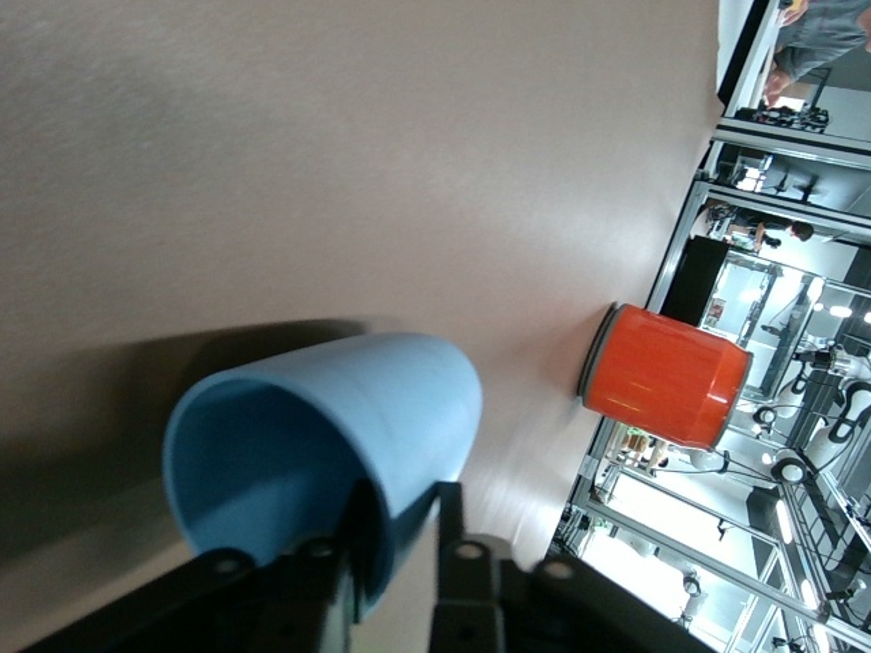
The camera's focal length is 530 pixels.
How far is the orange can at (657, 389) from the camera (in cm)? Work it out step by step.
Physical span ≈ 16.7 cm
Endpoints: (642, 427), (684, 323)
Span in pixels = √((684 − 642)² + (427 − 323)²) = 112 px
Distance = focal length × physical span / span in pixels = 530 × 16.7 / 112 = 79.0 cm
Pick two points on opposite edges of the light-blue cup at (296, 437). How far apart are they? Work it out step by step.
Physical span ≈ 7.2 cm
Endpoints: (183, 398), (432, 485)
Span in pixels = √((432 − 183)² + (485 − 398)²) = 264 px
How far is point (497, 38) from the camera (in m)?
0.240
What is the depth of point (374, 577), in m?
0.137
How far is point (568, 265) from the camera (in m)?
0.503
